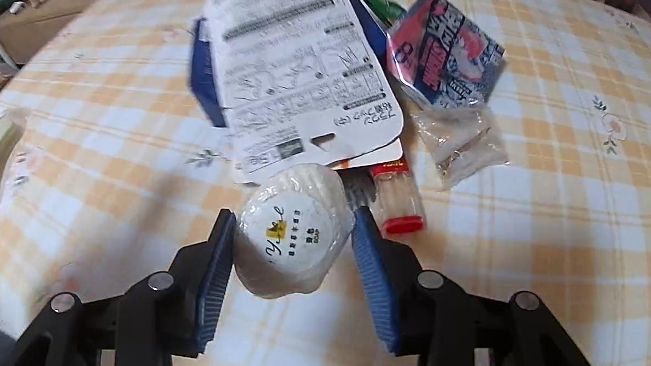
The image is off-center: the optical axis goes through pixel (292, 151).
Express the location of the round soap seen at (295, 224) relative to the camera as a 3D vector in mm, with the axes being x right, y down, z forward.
(0, 30, 110)
